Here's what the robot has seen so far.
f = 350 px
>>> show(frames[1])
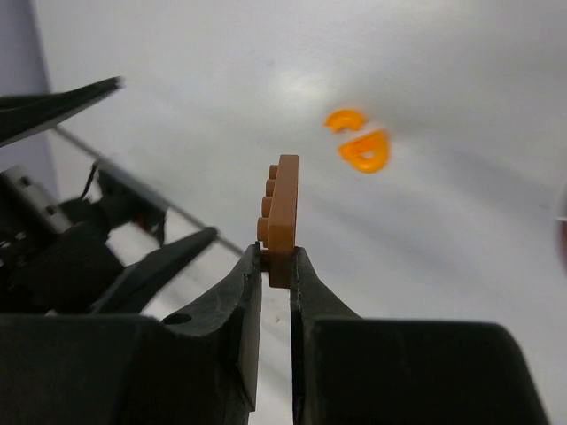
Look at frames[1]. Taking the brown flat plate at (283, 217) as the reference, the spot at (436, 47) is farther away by 0.149m.
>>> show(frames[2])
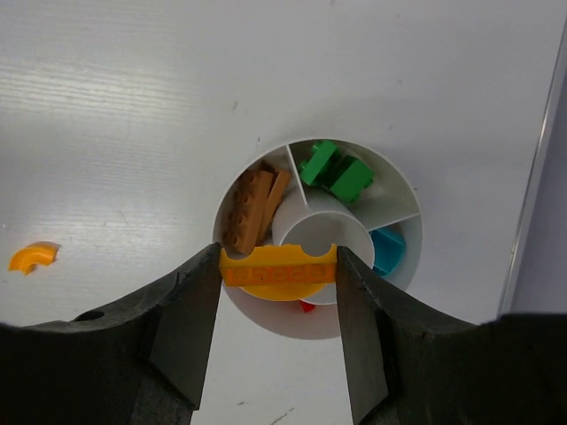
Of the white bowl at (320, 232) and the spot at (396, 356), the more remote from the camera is the white bowl at (320, 232).
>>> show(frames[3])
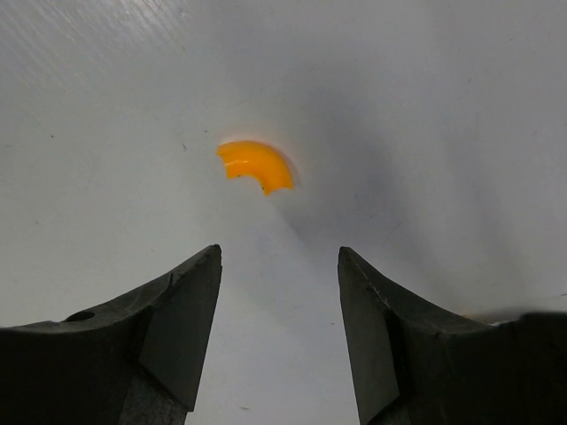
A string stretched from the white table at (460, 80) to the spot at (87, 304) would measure 0.276m.
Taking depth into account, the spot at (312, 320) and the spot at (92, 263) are 0.157m apart.
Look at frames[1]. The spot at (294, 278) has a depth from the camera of 0.104m.
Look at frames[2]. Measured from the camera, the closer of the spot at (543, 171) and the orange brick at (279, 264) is the orange brick at (279, 264).
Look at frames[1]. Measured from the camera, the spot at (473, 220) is 0.318m away.
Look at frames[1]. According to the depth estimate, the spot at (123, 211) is 0.626m from the camera.
